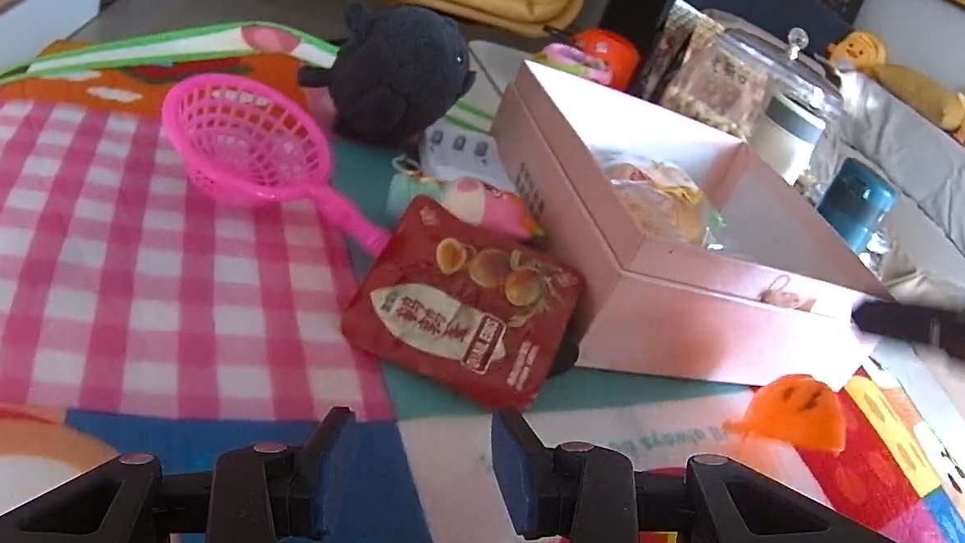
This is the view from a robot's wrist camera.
Question: From this view, does the red snack packet appear wider than 0.04 metres?
Answer: yep

Question: Which direction, right or left, gets the open pink box at pixel (649, 296) over to the red snack packet?
Answer: left

Question: Taking the black plush as the starting point, is the open pink box at pixel (649, 296) up or down in the frame?
Answer: down

Question: In camera-relative terms, what left/right, up/down and forward/back movement carries the red snack packet at pixel (462, 307) to the position of the black plush at pixel (402, 66)? Use m.
Answer: 0.03 metres to the left, 0.12 metres up, 0.08 metres forward

